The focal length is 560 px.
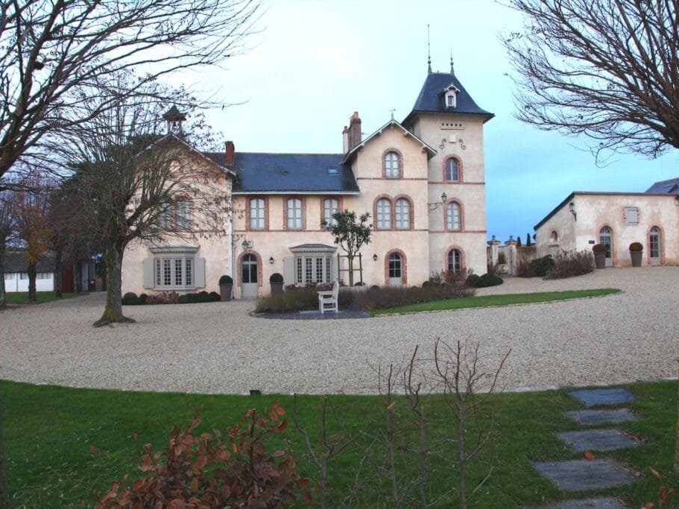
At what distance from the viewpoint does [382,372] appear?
832 cm

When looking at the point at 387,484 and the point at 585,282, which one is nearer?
the point at 387,484

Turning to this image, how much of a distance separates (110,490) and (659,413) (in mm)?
5101

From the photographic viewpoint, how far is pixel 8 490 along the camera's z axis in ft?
13.5

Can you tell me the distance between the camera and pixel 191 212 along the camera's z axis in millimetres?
18141

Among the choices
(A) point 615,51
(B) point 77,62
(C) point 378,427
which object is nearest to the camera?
(B) point 77,62

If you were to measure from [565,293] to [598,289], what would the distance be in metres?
2.06

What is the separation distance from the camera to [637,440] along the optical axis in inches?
193

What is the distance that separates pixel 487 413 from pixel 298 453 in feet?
6.73

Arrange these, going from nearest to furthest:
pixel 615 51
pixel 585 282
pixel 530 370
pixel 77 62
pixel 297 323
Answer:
pixel 77 62 < pixel 615 51 < pixel 530 370 < pixel 297 323 < pixel 585 282

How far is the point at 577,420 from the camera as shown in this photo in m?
5.47

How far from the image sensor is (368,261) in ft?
96.9

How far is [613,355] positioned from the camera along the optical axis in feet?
29.0

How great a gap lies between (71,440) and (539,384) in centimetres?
544

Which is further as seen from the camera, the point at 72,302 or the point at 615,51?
the point at 72,302

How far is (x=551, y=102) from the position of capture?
4.82 meters

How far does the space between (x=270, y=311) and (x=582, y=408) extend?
1426 centimetres

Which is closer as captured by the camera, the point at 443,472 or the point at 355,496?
the point at 355,496

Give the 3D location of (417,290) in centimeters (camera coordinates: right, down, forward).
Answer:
(295, 136, 2125)

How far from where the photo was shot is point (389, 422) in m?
2.42

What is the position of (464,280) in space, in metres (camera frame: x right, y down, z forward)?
(6.61, 1.37, 29.42)

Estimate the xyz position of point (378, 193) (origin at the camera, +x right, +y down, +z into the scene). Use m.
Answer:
(2.07, -3.27, 29.83)

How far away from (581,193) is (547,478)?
1149 inches
